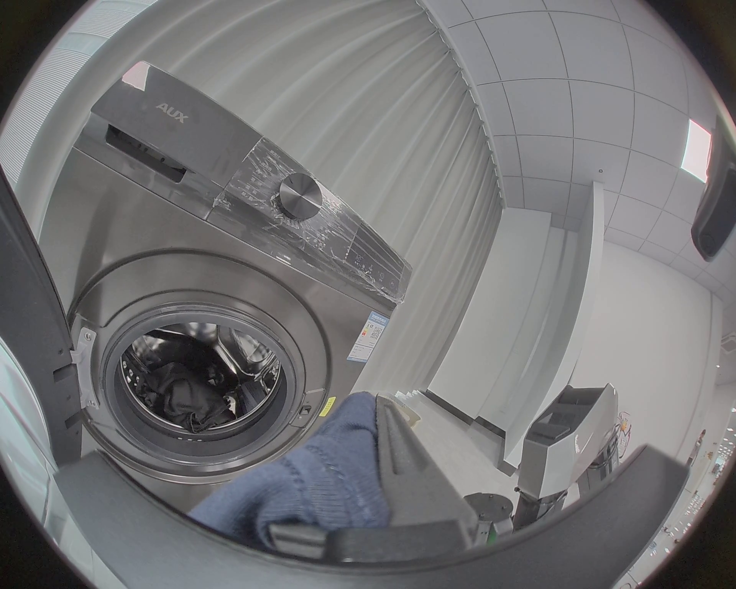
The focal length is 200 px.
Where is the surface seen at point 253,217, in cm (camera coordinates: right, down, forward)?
(-13.2, -8.8, 20.3)

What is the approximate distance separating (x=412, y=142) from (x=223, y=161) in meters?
1.182

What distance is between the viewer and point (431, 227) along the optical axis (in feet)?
4.402

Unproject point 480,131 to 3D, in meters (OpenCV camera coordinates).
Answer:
(1.138, -1.628, 1.479)

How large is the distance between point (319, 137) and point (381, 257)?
0.665 m

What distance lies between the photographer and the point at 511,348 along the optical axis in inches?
77.32

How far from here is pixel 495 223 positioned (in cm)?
233.5

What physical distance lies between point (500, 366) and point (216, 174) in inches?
105.70

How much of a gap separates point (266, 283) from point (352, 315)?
162 millimetres

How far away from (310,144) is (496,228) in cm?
272.6

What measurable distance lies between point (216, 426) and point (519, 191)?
3341 mm

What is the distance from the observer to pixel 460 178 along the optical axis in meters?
1.425

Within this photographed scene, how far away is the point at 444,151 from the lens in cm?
119.2

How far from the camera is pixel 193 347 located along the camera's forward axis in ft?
1.390

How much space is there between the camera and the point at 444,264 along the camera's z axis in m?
1.618

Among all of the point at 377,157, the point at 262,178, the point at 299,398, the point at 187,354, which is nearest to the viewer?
the point at 262,178

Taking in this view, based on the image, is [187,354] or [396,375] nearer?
[187,354]

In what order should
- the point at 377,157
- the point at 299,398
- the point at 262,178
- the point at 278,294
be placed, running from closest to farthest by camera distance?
the point at 262,178
the point at 278,294
the point at 299,398
the point at 377,157

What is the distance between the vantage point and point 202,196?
6.32 inches

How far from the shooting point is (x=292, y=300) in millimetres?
277

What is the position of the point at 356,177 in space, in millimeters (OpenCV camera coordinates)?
(-49, -538, 841)

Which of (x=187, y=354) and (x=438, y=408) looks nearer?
(x=187, y=354)

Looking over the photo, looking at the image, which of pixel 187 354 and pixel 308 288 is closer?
pixel 308 288
